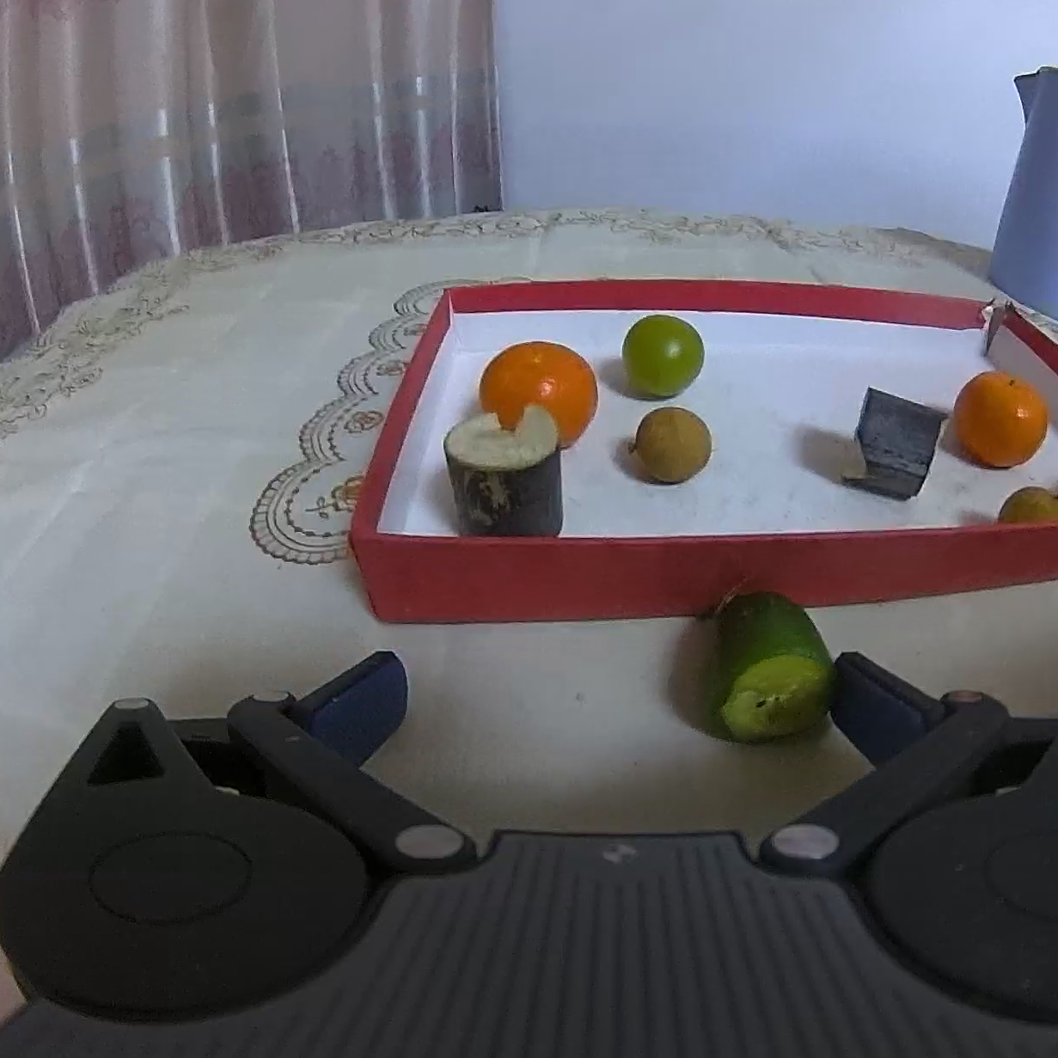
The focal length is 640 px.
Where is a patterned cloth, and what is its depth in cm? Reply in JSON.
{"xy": [155, 480], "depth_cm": 21.9}
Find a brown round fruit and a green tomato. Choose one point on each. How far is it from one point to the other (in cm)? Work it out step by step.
Brown round fruit: at (671, 444), depth ~ 21.0 cm
Green tomato: at (662, 351), depth ~ 25.1 cm
Offset across the image ~ 4.1 cm
Depth offset = 25.1 - 21.0 = 4.1 cm
Total distance = sqrt(offset across the image**2 + depth offset**2) = sqrt(4.1**2 + 4.1**2) = 5.8 cm
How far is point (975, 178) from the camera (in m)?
0.872
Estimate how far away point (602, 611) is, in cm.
16.9
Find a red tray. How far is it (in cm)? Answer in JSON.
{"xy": [791, 351], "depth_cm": 31.0}
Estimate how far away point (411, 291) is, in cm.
38.8
